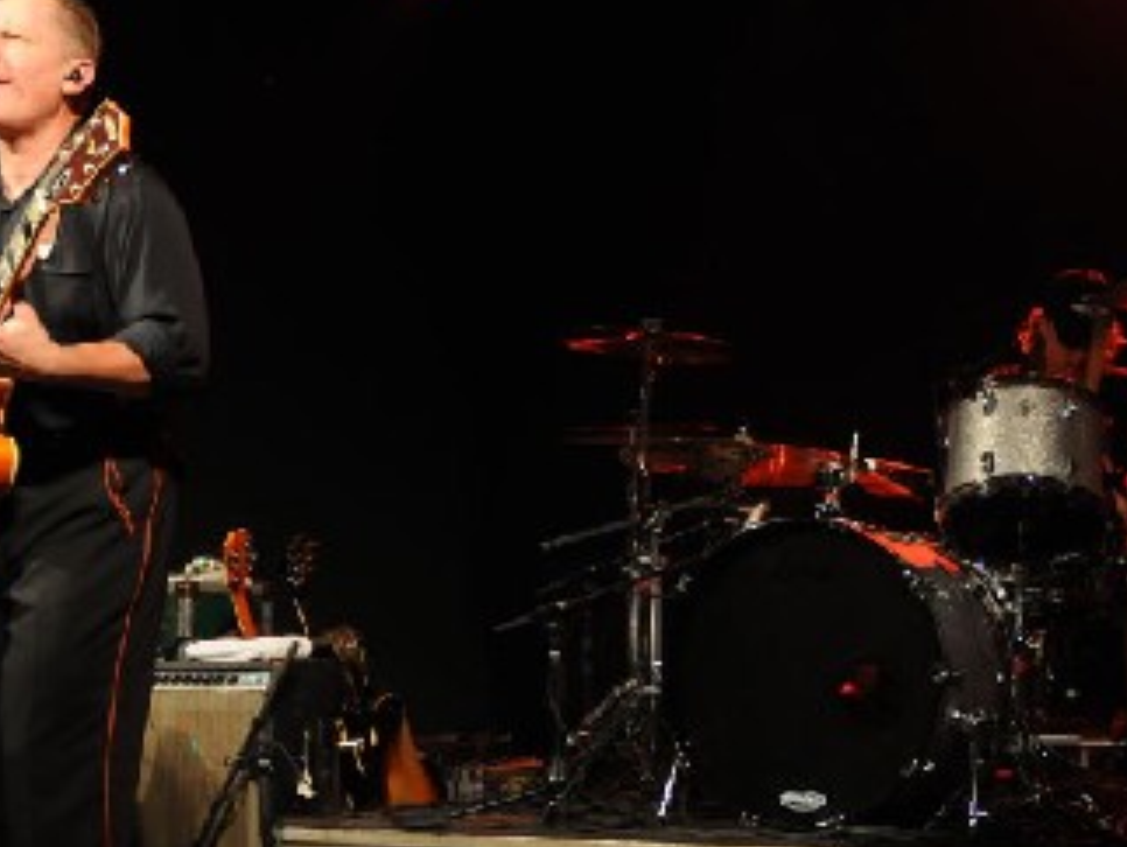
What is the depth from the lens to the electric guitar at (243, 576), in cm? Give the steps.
Edge pixels: (233, 528), (249, 638)
Real size across the view ≈ 39.0 cm
Size in pixels = sqrt((249 - 233)^2 + (638 - 528)^2) = 111 px
Focal length ≈ 2050 px
Distance = focal length * real size / size in pixels = 2050 * 39.0 / 111 = 720.3 cm
